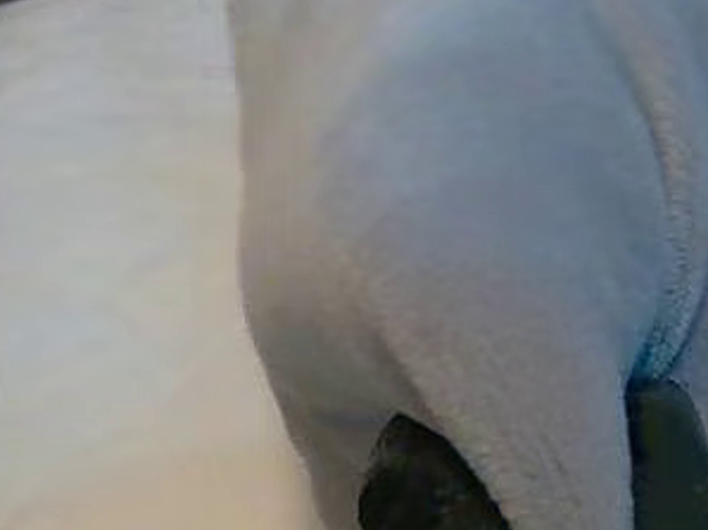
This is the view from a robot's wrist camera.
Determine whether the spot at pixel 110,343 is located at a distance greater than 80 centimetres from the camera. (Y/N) N
